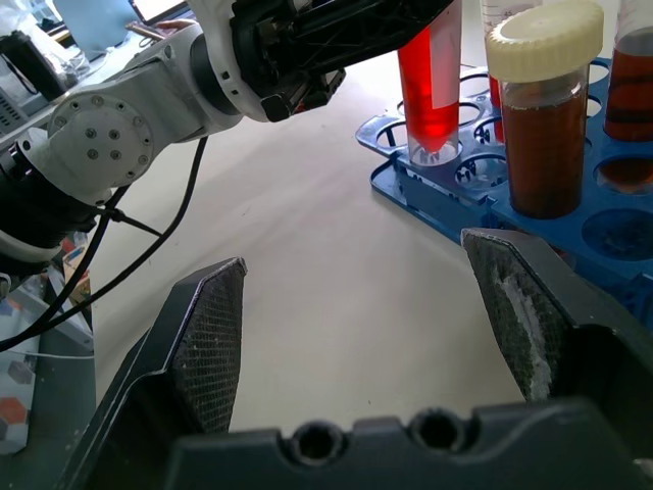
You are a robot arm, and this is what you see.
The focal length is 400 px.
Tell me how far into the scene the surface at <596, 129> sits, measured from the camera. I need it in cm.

Looks like 19.0 cm.

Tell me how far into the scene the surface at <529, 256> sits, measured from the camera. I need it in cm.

Looks like 7.3 cm.

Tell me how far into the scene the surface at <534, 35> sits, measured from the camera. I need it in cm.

Looks like 12.6 cm.

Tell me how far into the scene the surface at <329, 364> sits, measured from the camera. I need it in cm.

Looks like 19.5 cm.

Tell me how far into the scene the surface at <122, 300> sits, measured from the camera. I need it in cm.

Looks like 26.6 cm.

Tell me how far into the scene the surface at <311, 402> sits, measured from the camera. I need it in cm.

Looks like 18.3 cm.

